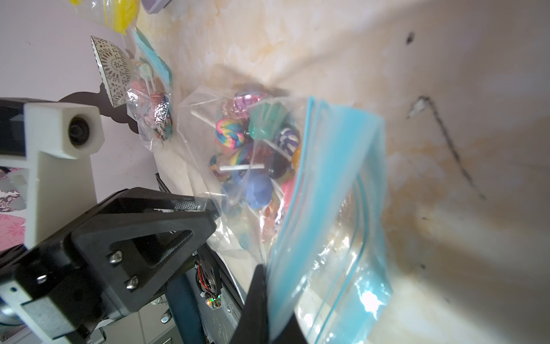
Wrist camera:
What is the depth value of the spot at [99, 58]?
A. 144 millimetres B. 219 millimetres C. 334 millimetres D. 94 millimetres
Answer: C
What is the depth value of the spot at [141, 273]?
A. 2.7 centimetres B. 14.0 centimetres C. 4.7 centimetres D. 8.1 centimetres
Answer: B
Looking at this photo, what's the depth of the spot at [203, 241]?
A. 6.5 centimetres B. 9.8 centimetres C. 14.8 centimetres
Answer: C
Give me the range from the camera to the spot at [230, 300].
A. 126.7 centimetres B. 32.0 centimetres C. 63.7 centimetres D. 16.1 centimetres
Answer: B
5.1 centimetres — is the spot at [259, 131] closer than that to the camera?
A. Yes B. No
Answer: B
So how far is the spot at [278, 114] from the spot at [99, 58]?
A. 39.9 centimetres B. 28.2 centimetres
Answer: A
